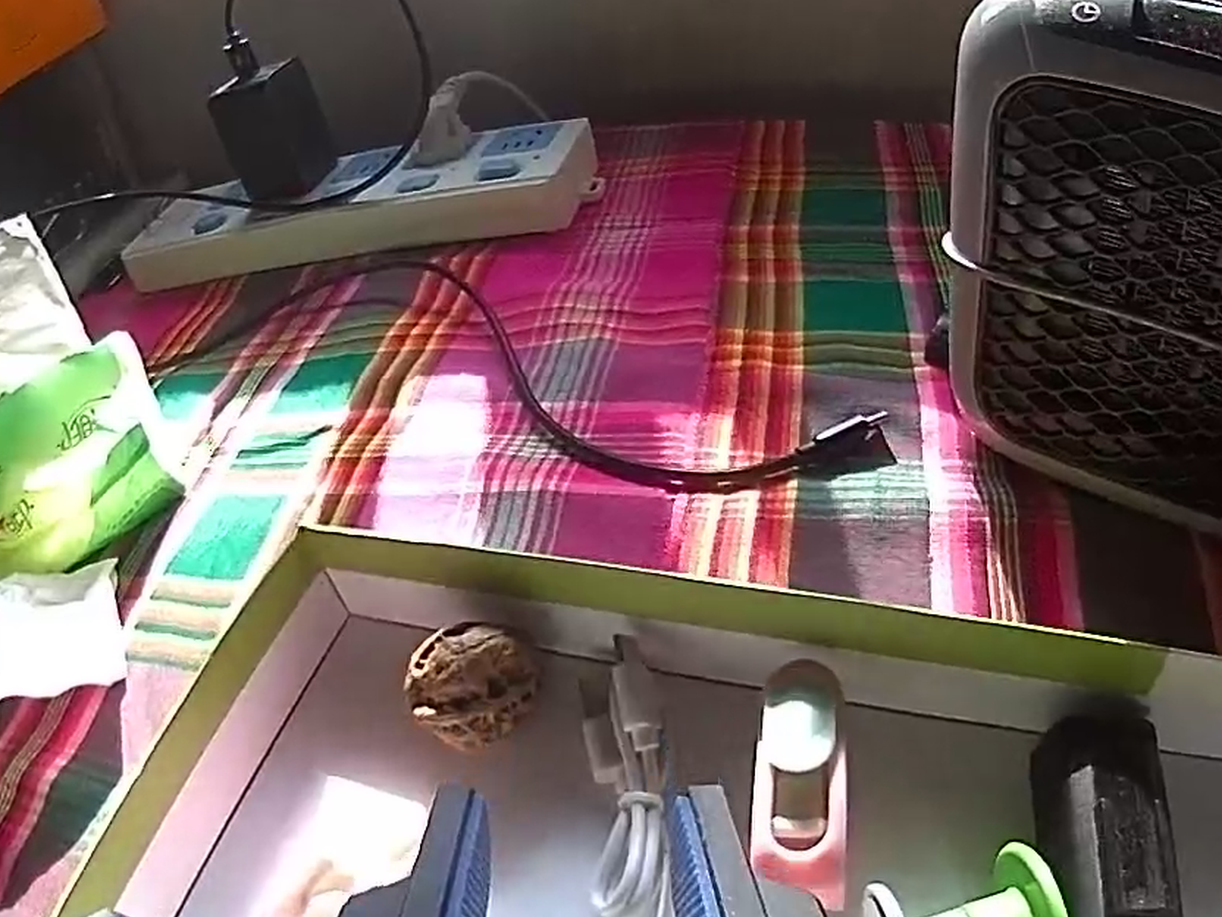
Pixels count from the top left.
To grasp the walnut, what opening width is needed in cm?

2.8 cm

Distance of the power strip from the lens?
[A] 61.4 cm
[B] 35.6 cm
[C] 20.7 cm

B

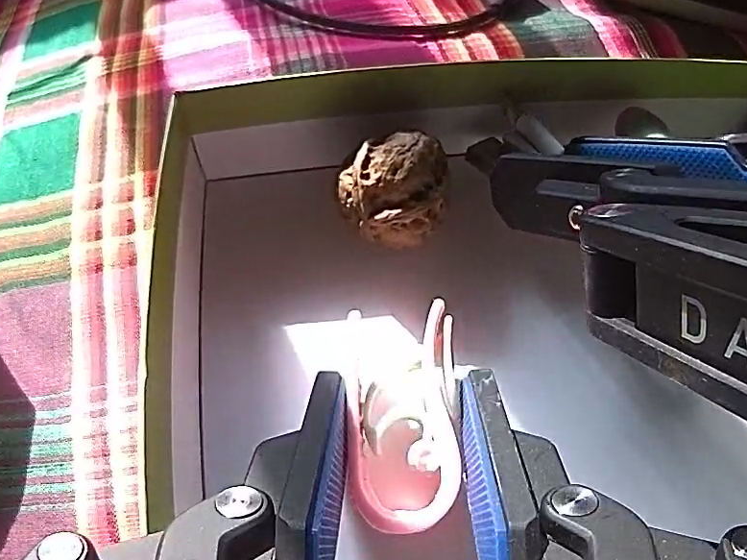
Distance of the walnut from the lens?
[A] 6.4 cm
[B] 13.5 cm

B

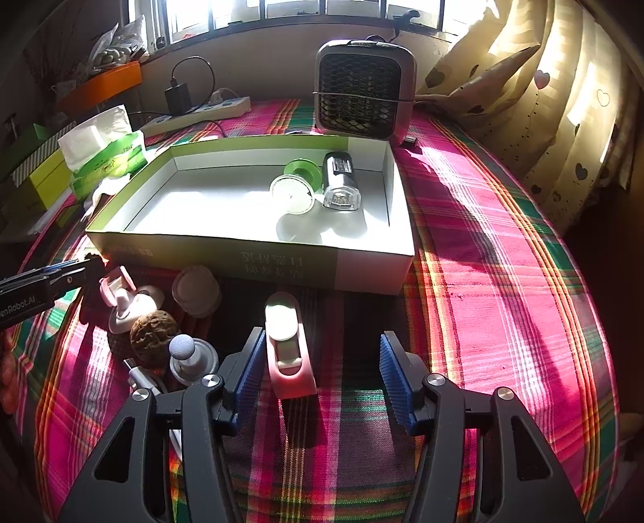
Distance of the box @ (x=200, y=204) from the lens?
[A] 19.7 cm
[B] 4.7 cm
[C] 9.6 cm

A

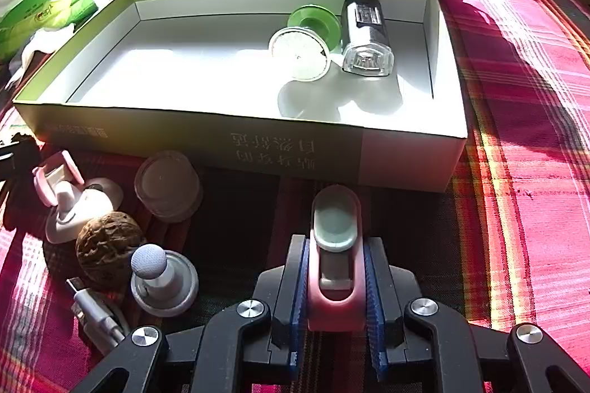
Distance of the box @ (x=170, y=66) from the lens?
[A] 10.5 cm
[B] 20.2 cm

B

